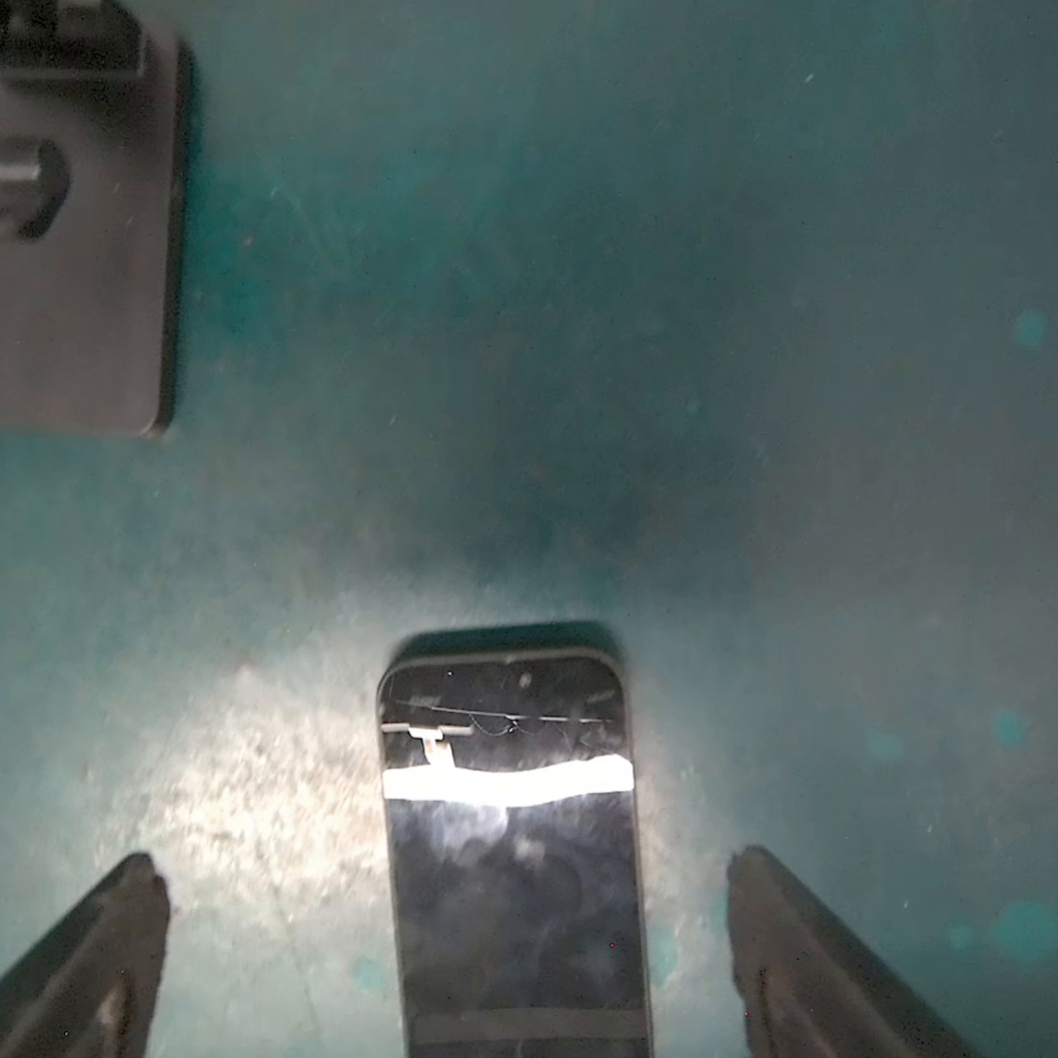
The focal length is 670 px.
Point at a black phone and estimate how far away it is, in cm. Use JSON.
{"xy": [503, 728], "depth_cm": 18.6}
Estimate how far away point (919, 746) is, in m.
0.184
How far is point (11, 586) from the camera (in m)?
0.211
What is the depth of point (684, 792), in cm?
19.0
